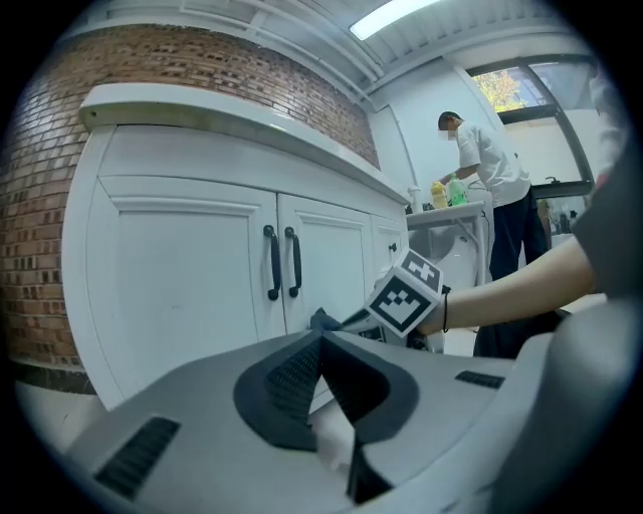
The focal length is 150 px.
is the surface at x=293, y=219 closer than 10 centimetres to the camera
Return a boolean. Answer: False
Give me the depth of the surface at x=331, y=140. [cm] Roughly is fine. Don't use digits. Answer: Thirty centimetres
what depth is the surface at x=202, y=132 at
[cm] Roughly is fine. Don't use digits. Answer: Seventeen centimetres
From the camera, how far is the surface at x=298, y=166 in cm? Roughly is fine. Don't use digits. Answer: Twenty-nine centimetres
